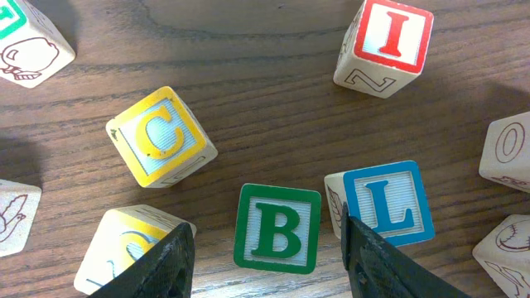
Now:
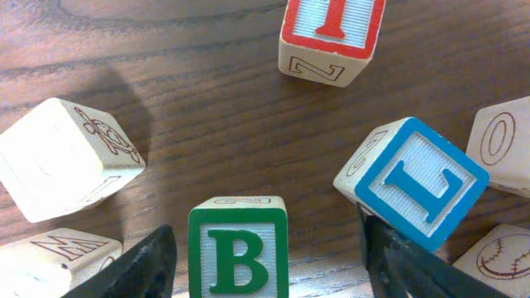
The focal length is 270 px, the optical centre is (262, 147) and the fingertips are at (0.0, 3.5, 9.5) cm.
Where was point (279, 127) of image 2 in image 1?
[332, 127]
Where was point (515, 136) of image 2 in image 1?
[525, 140]
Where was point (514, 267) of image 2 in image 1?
[528, 242]
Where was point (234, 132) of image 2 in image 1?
[295, 129]
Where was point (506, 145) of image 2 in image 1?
[518, 146]
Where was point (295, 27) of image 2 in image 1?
[363, 46]
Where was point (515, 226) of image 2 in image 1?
[524, 215]
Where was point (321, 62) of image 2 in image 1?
[378, 74]
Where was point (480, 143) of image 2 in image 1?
[495, 147]
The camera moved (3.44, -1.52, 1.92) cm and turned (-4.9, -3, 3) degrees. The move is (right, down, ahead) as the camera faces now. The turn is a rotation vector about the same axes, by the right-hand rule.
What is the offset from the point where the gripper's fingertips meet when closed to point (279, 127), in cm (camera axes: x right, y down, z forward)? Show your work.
In image 1: (332, 127)
Lens distortion: small
With the camera's turn undone = (332, 127) rotated by (4.9, 3, -3) degrees = (346, 99)
Shift in x = 346 - 279 = 67 px
Pixels from centre = 346 - 262 = 84 px
Depth = (focal length * move right - pixels from centre * move ahead) / shift = (270 * 3.44 - 84 * 1.92) / 67 = (928.8 - 161.28) / 67 = 767.52 / 67 = 11.5 cm
Right of the camera = (x - centre x) * depth / focal length = (279 - 262) * 11.5 / 270 = 0.7 cm
Down from the camera = (y - centre y) * depth / focal length = (127 - 147) * 11.5 / 270 = -0.9 cm
From the fingertips = (right, down, depth) - fingertips = (0.7, -0.9, 11.5) - (0.0, 3.5, 9.5) = (0.7, -4.4, 2.0) cm
Would closing now pinch that exact spot? no
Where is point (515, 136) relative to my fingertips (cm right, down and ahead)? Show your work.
In image 1: (525, 140)
Lens distortion: small
With the camera's turn undone = (525, 140) rotated by (4.9, 3, -3) degrees = (555, 101)
Shift in x = 555 - 515 = 40 px
Pixels from centre = 555 - 262 = 293 px
Depth = (focal length * move right - pixels from centre * move ahead) / shift = (270 * 3.44 - 293 * 1.92) / 40 = (928.8 - 562.56) / 40 = 366.24 / 40 = 9.2 cm
Right of the camera = (x - centre x) * depth / focal length = (515 - 262) * 9.2 / 270 = 8.6 cm
Down from the camera = (y - centre y) * depth / focal length = (136 - 147) * 9.2 / 270 = -0.4 cm
From the fingertips = (right, down, depth) - fingertips = (8.6, -0.4, 9.2) - (0.0, 3.5, 9.5) = (8.6, -3.9, -0.3) cm
Would closing now pinch that exact spot? no
